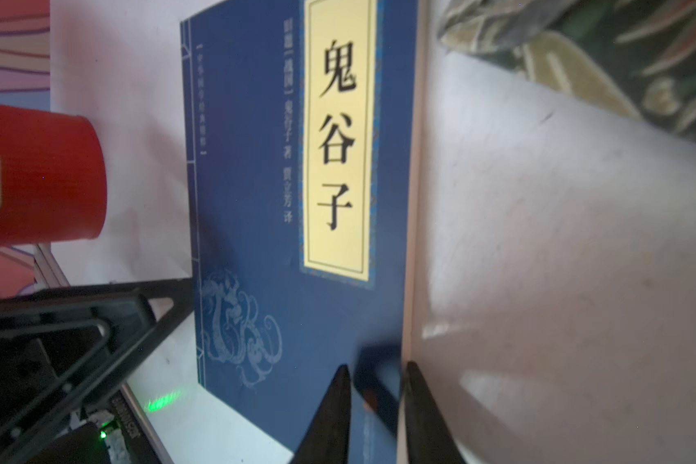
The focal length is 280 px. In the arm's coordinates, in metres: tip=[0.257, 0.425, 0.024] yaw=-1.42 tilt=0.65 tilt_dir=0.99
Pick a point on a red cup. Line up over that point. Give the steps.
Red cup: pixel (66, 178)
Going straight down, the gripper lands at: (388, 371)
Error right in the image ≈ -0.262 m
Error up in the image ≈ 0.074 m
Image right, in the arm's axes = (cos(yaw), sin(yaw)) = (cos(-1.42), sin(-1.42)) = (0.150, -0.989)
Image up, in the arm's axes = (-sin(yaw), cos(yaw)) = (0.989, 0.150)
Move = error right × image right + error up × image up = -0.262 × (0.150, -0.989) + 0.074 × (0.989, 0.150) = (0.034, 0.270) m
Goal = tip + move = (0.257, 0.425) + (0.034, 0.270) = (0.291, 0.695) m
Distance to move = √(0.034² + 0.270²) = 0.272 m
Lined up to begin with (within 0.02 m)? 0.272 ≥ 0.02, so no
